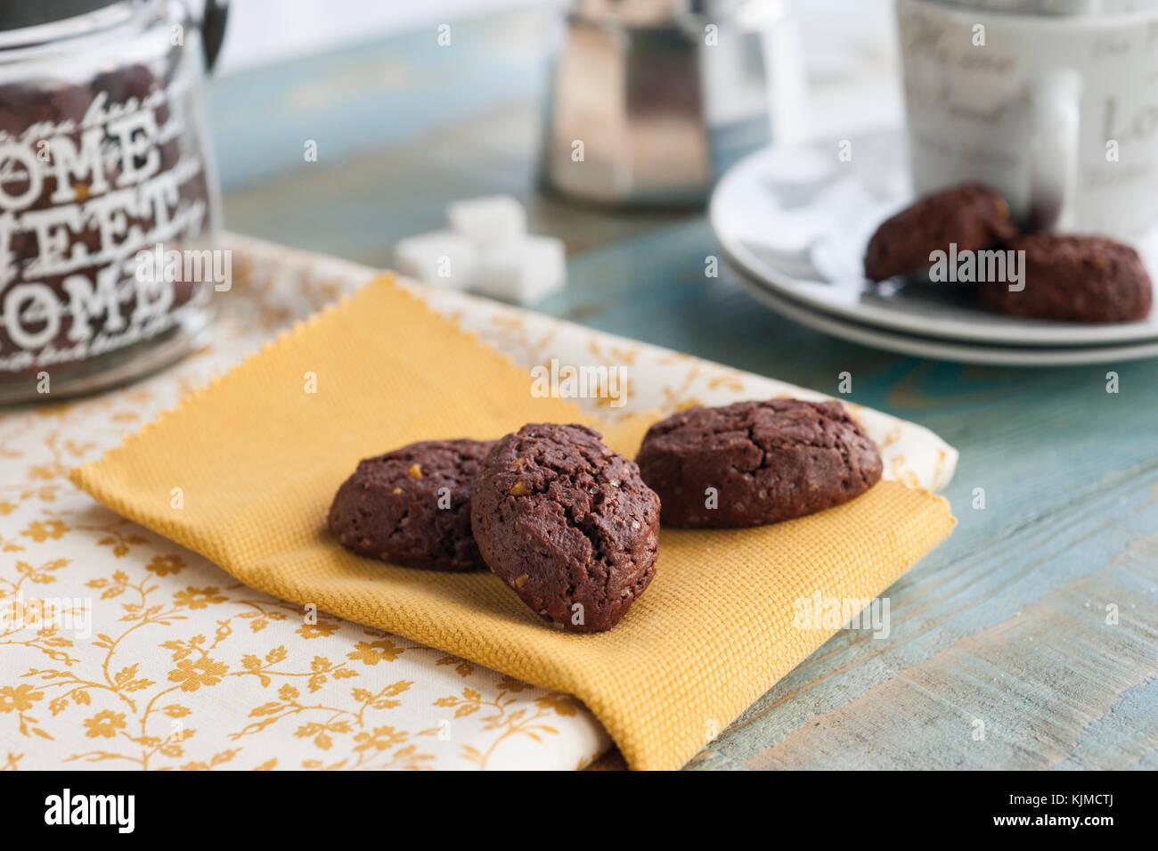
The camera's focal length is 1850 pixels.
The real-world width of the white sugar cube near <522, 270> is close to 0.8 inches.
The span of the white sugar cube near <522, 270> along its longest direction is 1.1 inches.
Of the pair the chocolate cookie near <756, 462> and the white sugar cube near <522, 270>, the one farther out is the white sugar cube.
The real-world length of the chocolate cookie near <756, 462> comes to approximately 2.1 inches.
